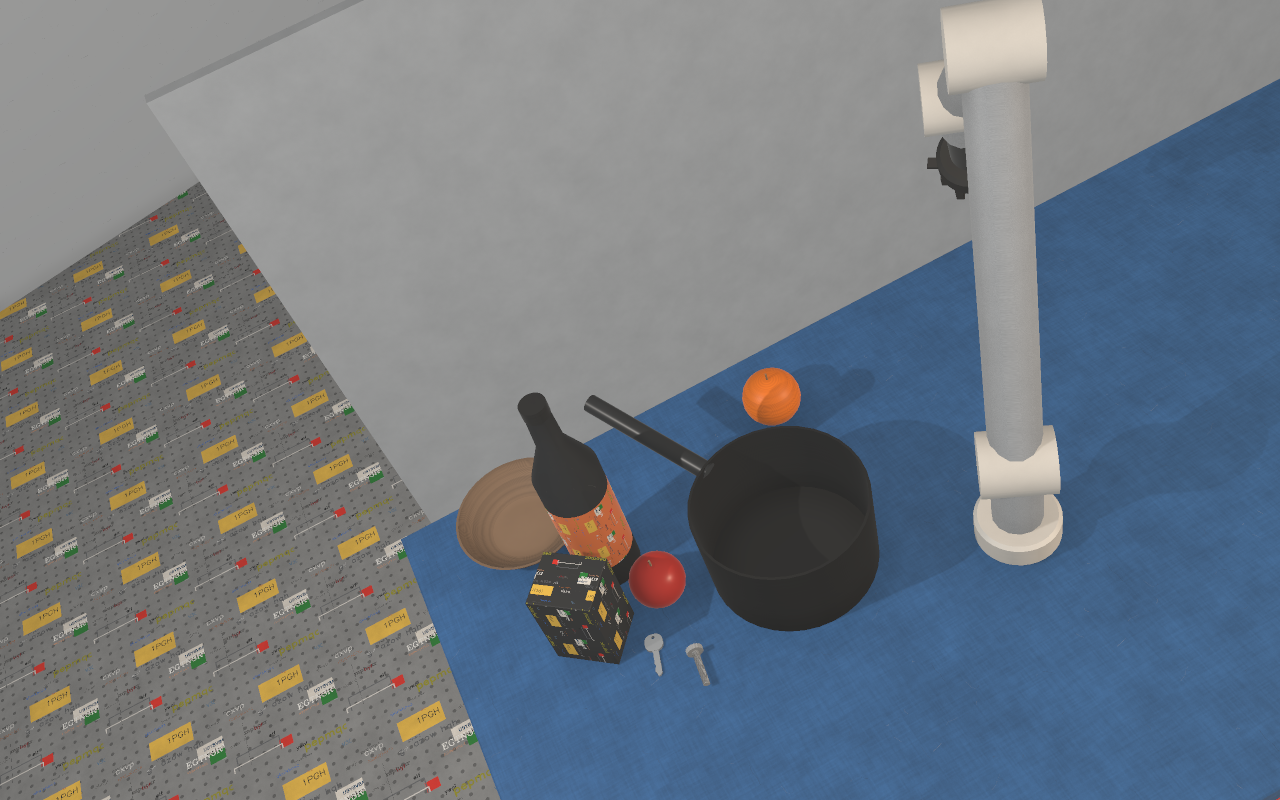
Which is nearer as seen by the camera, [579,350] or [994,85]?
[994,85]

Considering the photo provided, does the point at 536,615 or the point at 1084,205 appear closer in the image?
the point at 536,615

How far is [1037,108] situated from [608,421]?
1082 mm

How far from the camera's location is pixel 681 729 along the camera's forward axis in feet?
4.206

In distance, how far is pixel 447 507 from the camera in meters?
2.071

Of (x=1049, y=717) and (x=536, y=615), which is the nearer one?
(x=1049, y=717)

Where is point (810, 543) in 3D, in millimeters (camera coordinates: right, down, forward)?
(196, 165, 1383)

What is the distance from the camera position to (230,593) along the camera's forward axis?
8.542ft

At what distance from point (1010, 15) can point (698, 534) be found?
25.16 inches

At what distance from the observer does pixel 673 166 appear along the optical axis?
1.797 metres

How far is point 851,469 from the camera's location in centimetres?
134.3

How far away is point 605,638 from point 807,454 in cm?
31.2

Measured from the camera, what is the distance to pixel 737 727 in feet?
4.159

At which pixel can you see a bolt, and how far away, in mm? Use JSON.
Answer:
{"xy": [696, 654], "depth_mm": 1319}

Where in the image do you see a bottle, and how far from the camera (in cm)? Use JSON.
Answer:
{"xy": [577, 492], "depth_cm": 127.8}

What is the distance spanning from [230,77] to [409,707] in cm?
131.1

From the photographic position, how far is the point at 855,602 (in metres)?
1.319

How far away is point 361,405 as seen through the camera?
1.846 m

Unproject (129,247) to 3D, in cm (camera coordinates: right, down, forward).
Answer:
(-149.9, -44.8, 353.8)
